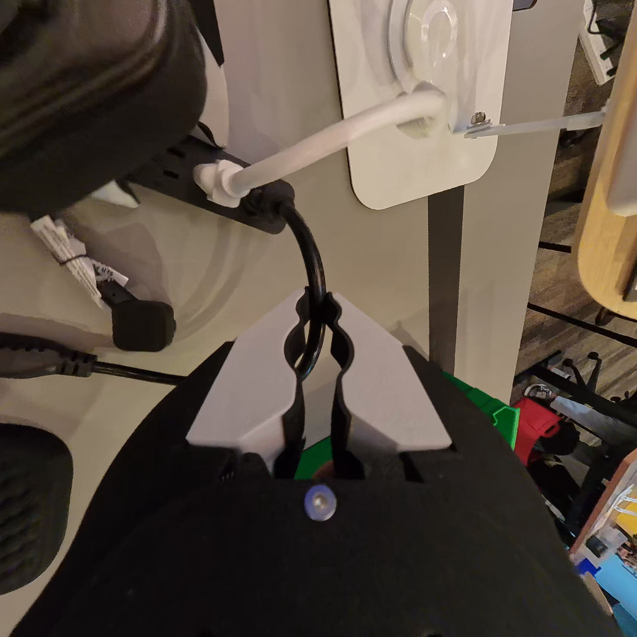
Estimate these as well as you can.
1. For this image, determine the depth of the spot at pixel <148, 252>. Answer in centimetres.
Roughly 19.7 cm.
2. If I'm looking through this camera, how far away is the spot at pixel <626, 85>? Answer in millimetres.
Roughly 104 mm.
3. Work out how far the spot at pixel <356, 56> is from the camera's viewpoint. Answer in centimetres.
Roughly 19.4 cm.
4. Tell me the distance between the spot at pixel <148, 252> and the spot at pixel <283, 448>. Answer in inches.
Roughly 7.4 in.
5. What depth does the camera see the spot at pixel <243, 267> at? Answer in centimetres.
Roughly 22.8 cm.
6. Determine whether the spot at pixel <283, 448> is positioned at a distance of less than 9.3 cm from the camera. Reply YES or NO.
YES.
